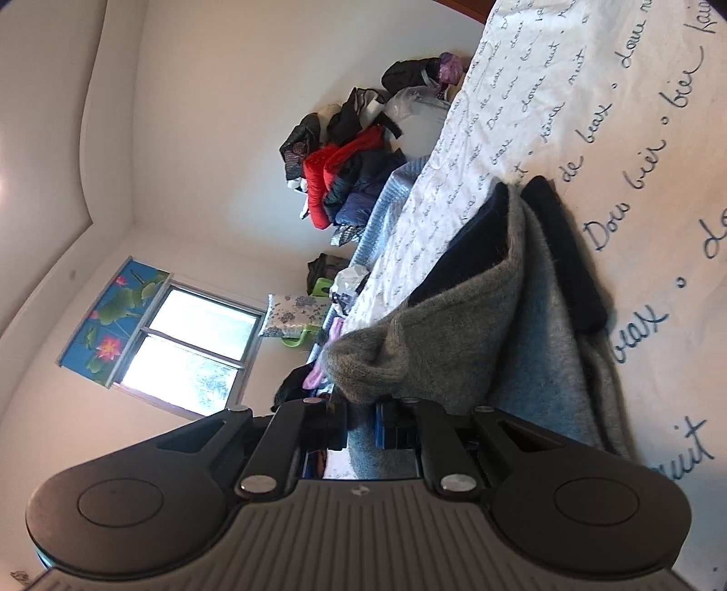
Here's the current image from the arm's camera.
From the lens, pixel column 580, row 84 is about 0.190 meters away.
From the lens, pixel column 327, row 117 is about 2.007 meters away.
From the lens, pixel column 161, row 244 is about 2.972 meters away.
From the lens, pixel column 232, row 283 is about 2.989 meters away.
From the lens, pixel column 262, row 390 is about 2.435 meters away.
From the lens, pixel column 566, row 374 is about 0.143 meters away.
